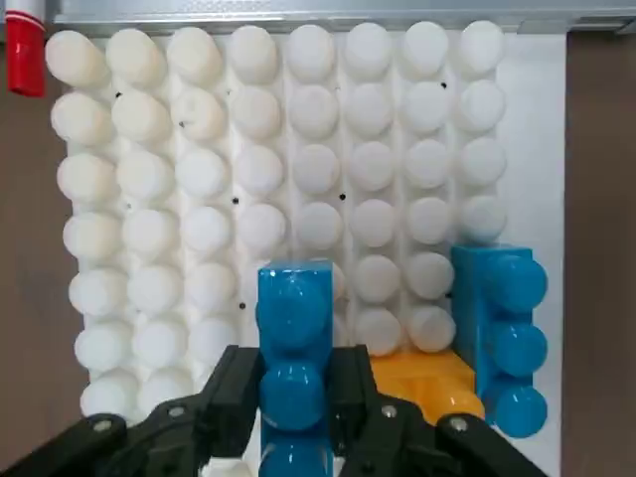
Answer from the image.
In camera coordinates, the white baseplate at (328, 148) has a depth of 0.210 meters.
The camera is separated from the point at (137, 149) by 0.212 meters.
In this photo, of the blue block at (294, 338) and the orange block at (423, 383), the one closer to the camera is the blue block.
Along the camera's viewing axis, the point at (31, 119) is 0.237 meters out.
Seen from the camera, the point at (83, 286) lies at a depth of 0.209 meters.
